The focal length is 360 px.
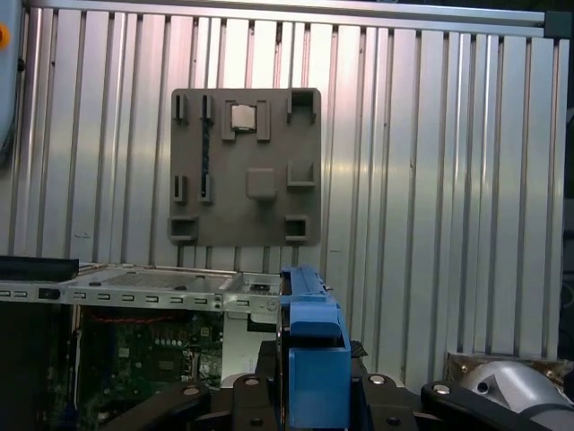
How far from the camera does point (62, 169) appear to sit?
19.45 inches

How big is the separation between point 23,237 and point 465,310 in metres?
0.625

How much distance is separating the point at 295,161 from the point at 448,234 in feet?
0.776

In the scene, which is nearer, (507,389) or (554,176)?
(507,389)

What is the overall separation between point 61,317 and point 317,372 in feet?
1.551

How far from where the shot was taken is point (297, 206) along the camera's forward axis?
484mm

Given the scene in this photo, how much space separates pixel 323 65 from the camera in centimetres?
49.9

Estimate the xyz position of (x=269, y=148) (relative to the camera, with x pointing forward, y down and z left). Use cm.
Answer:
(48.6, -9.8, 2.2)

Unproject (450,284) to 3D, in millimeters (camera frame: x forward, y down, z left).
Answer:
(491, 88, -229)

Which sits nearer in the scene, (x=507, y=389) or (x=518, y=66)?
(x=507, y=389)

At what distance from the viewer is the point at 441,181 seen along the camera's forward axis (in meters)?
0.497

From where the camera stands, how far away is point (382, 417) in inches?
3.62

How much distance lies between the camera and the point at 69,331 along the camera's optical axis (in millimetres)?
469

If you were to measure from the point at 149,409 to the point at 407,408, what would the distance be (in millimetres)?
71

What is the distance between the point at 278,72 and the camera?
19.69 inches

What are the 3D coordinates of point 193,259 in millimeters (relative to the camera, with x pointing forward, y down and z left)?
(490, 54, 127)

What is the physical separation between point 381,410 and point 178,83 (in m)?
0.503

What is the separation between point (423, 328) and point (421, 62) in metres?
0.373

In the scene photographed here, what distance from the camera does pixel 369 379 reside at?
118 millimetres

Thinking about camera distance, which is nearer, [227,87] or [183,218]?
[183,218]

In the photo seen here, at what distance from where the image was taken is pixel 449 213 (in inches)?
19.45
